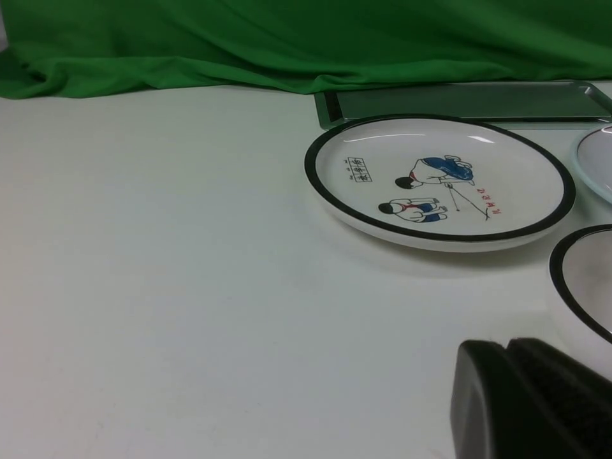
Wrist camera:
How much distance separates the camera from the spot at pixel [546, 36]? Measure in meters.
0.618 m.
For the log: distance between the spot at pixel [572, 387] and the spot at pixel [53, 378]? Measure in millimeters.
250 mm.
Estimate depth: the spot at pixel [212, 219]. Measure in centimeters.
39.8 cm.
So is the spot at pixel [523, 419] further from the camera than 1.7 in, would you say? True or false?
True.
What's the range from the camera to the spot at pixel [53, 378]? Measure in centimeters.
27.7 cm.
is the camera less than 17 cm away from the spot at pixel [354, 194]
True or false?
False.
